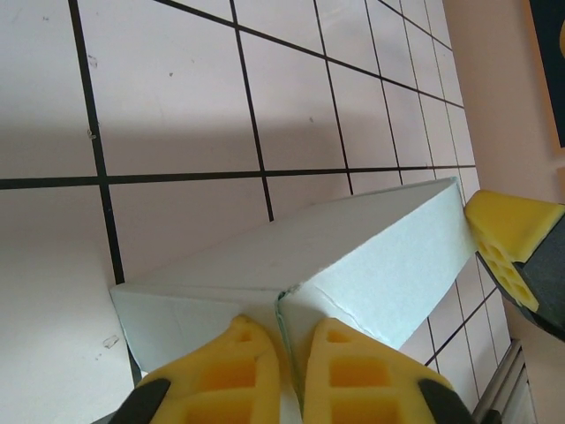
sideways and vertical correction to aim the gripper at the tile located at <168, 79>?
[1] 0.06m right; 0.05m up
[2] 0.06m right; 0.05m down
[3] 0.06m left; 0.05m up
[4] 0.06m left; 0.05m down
3
